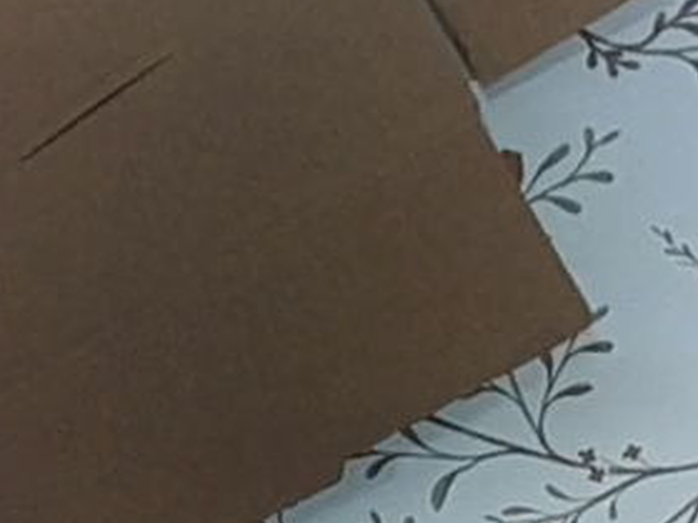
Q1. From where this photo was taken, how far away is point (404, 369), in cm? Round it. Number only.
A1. 17

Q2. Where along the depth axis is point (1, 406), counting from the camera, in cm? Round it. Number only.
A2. 24

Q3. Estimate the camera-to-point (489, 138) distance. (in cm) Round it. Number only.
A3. 19

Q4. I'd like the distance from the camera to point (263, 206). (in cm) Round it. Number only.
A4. 22

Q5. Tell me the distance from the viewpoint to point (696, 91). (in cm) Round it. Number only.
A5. 20

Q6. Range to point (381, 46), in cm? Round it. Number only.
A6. 21

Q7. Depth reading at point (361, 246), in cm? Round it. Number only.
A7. 20

